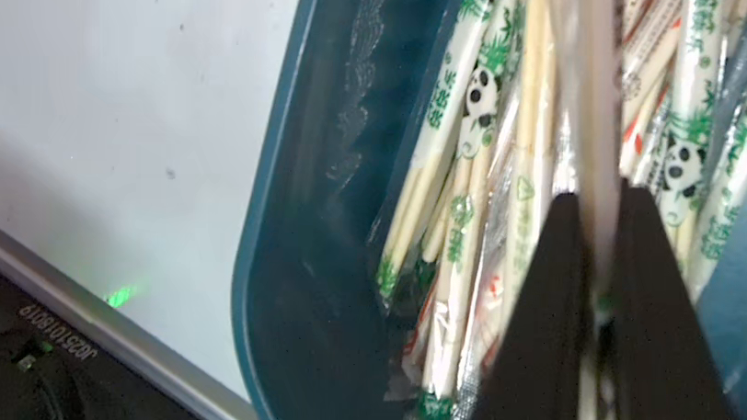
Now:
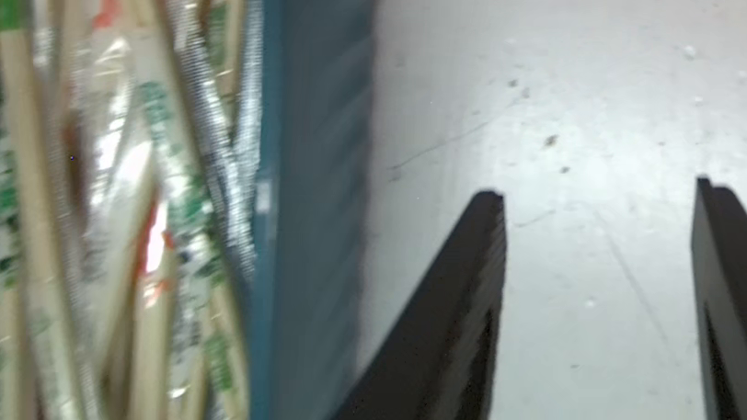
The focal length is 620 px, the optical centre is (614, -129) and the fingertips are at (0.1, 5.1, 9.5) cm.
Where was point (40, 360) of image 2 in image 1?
[512, 226]
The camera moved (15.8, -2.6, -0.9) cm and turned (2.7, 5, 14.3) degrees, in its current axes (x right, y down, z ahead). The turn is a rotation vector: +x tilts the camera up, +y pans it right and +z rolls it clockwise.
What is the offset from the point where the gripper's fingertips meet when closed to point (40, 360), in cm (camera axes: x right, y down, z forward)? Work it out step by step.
Same point in image 1: (512, 226)
Lens distortion: small
Without the rotation = (512, 226) rotated by (-2.7, -5, -14.3) degrees = (551, 292)
Parallax in x = 551 - 40 = 511 px
Pixels from centre = 551 - 614 = -63 px
Depth = (focal length × move right - pixels from centre × move ahead) / parallax = (620 × 15.8 - (-63) × (-0.9)) / 511 = (9796 - 56.7) / 511 = 9739.3 / 511 = 19.1 cm
Right of the camera ≈ -17.7 cm
Down from the camera ≈ 14.1 cm
From the fingertips = (right, down, depth) - fingertips = (-17.7, 14.1, 19.1) - (0.1, 5.1, 9.5) = (-17.8, 9.0, 9.6) cm
Is that point where the fingertips would close? no
